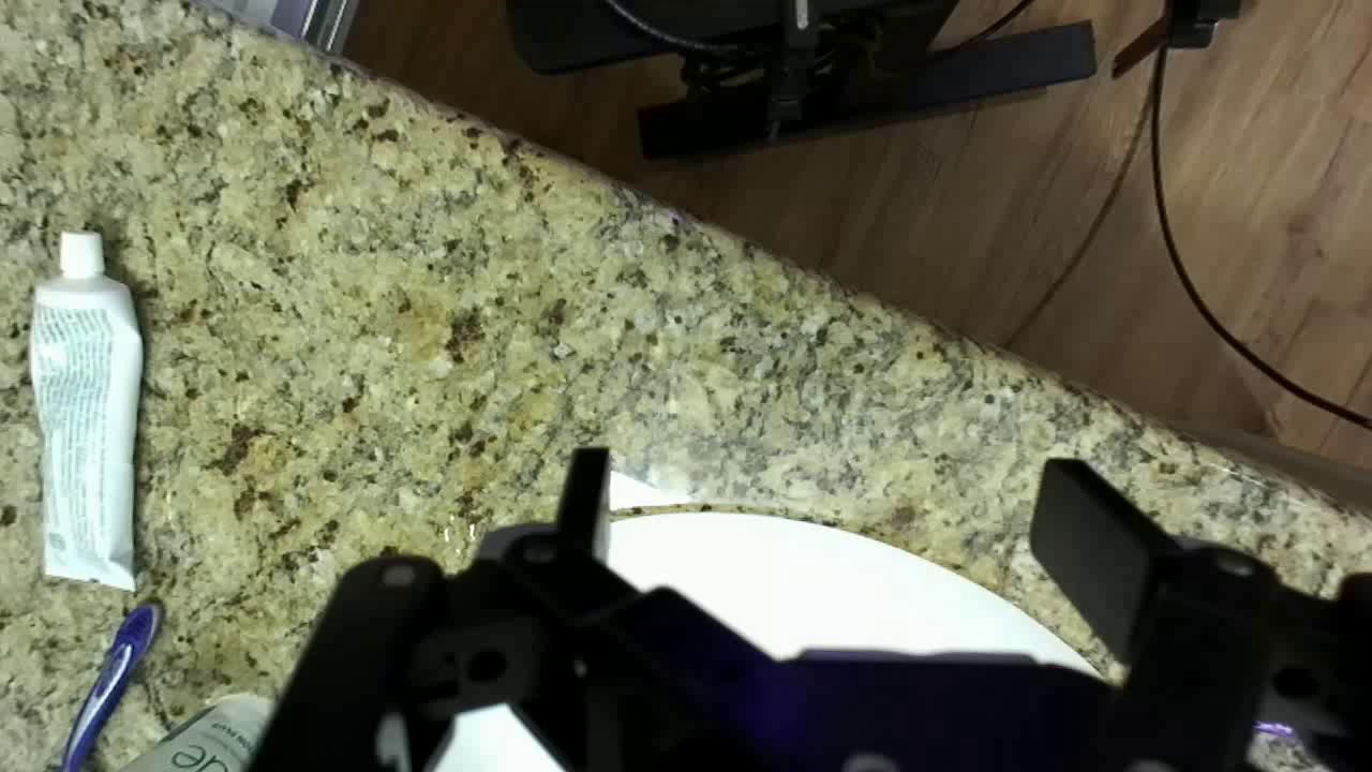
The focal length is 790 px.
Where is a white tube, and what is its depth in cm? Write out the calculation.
Location: (83, 341)
Opposite edges: (86, 233), (86, 579)
Apparent size = 579 - 233 = 346 px
Physical size ≈ 16.7 cm
Depth = focal length × physical size / apparent size = 790 × 16.7 / 346 = 38.1 cm
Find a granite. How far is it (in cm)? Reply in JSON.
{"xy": [435, 312], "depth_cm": 36.4}
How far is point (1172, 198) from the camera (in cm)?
113.0
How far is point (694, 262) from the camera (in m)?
0.346
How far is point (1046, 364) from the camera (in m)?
1.181
